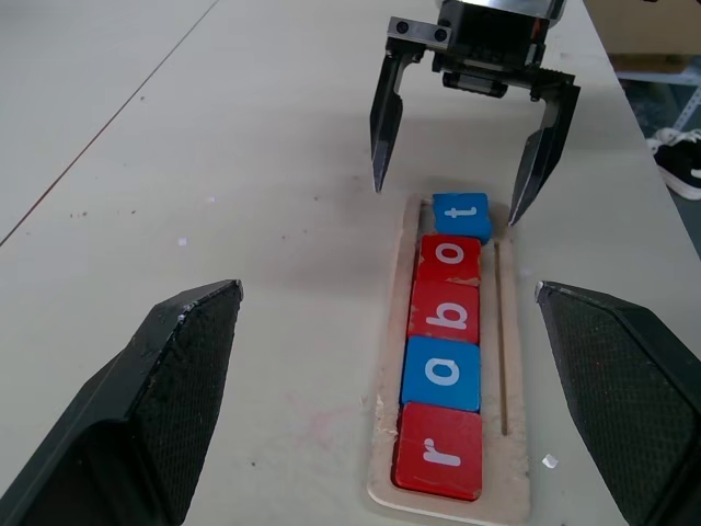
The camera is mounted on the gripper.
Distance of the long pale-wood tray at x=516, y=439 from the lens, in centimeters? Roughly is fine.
17cm
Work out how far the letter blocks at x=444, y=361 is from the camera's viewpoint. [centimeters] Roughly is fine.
18cm
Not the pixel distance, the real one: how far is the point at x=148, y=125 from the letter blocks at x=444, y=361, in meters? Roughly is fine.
0.26m
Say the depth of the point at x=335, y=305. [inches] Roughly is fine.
8in
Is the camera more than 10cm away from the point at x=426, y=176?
Yep
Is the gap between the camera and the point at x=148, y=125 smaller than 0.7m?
Yep
